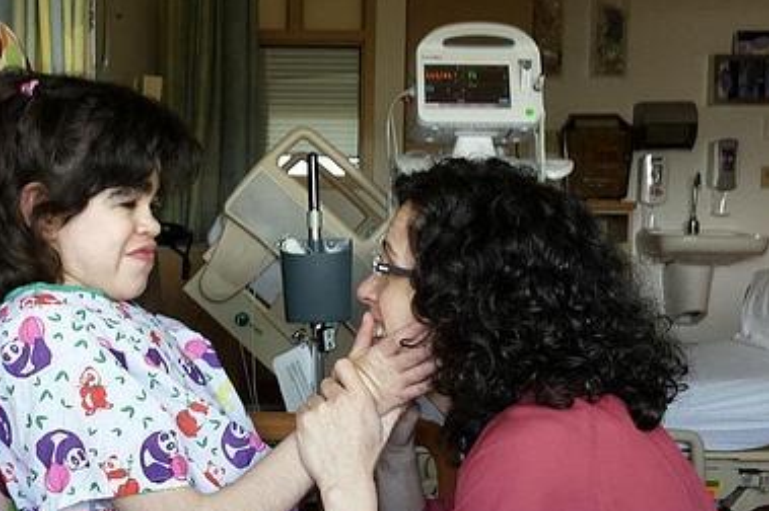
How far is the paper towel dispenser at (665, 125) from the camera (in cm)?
510.2
